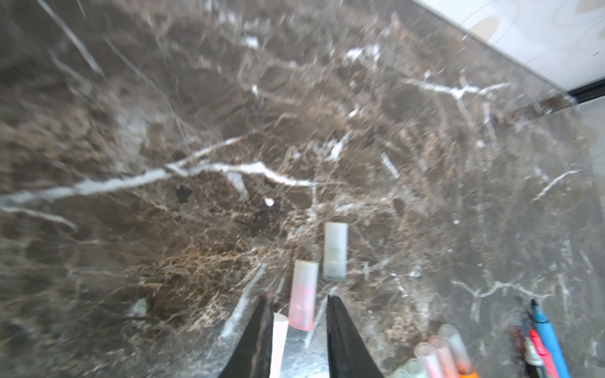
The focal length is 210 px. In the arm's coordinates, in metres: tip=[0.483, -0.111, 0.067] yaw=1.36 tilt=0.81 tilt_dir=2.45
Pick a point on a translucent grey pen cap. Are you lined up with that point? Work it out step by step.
Translucent grey pen cap: at (335, 230)
Going straight down, the gripper lands at: (270, 290)
Gap right in the picture ~ 0.042 m
Gap up in the picture ~ 0.034 m
Picture right, in the arm's axes = (cos(yaw), sin(yaw)) = (cos(1.36), sin(1.36)) = (0.209, 0.978)
Picture up, in the arm's axes = (-sin(yaw), cos(yaw)) = (-0.978, 0.209)
Move = gap right * picture right + gap up * picture up = 0.042 * (0.209, 0.978) + 0.034 * (-0.978, 0.209) = (-0.024, 0.048) m
Target = tip + move = (0.483, -0.111) + (-0.024, 0.048) = (0.459, -0.063) m
Length of the move = sqrt((-0.024)**2 + 0.048**2) = 0.054 m
Lined up (within 0.02 m)? 0.054 >= 0.02, so no
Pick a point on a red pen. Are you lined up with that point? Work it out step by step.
Red pen: at (549, 365)
Going straight down, the gripper lands at: (270, 290)
Gap right in the picture ~ 0.334 m
Gap up in the picture ~ -0.105 m
Picture right, in the arm's axes = (cos(yaw), sin(yaw)) = (cos(1.36), sin(1.36)) = (0.209, 0.978)
Picture up, in the arm's axes = (-sin(yaw), cos(yaw)) = (-0.978, 0.209)
Move = gap right * picture right + gap up * picture up = 0.334 * (0.209, 0.978) + (-0.105) * (-0.978, 0.209) = (0.172, 0.305) m
Target = tip + move = (0.483, -0.111) + (0.172, 0.305) = (0.655, 0.194) m
Length of the move = sqrt(0.172**2 + 0.305**2) = 0.350 m
Lined up (within 0.02 m)? 0.350 >= 0.02, so no
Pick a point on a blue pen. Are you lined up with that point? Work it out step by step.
Blue pen: at (543, 326)
Going straight down, the gripper lands at: (270, 290)
Gap right in the picture ~ 0.342 m
Gap up in the picture ~ -0.068 m
Picture right, in the arm's axes = (cos(yaw), sin(yaw)) = (cos(1.36), sin(1.36)) = (0.209, 0.978)
Picture up, in the arm's axes = (-sin(yaw), cos(yaw)) = (-0.978, 0.209)
Move = gap right * picture right + gap up * picture up = 0.342 * (0.209, 0.978) + (-0.068) * (-0.978, 0.209) = (0.138, 0.320) m
Target = tip + move = (0.483, -0.111) + (0.138, 0.320) = (0.621, 0.209) m
Length of the move = sqrt(0.138**2 + 0.320**2) = 0.348 m
Lined up (within 0.02 m)? 0.348 >= 0.02, so no
